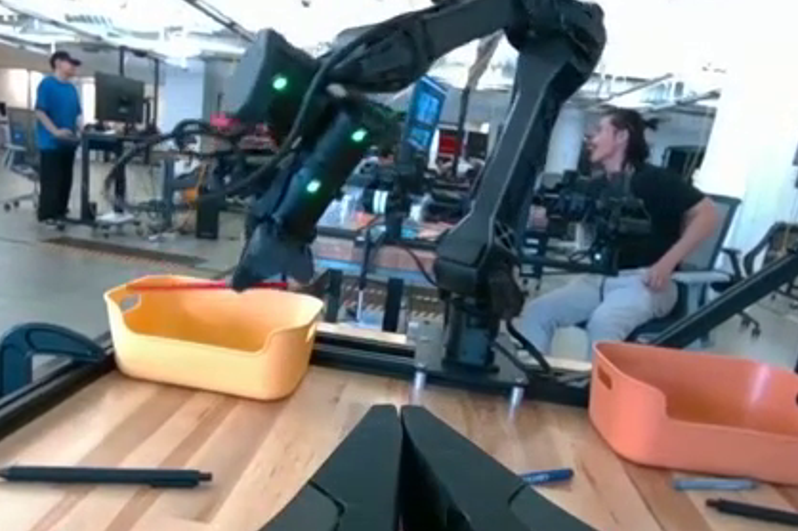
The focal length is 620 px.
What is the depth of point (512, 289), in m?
0.67
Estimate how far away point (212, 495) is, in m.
0.43
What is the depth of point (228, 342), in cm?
69.9
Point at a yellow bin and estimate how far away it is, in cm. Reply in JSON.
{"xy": [188, 344], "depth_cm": 58.6}
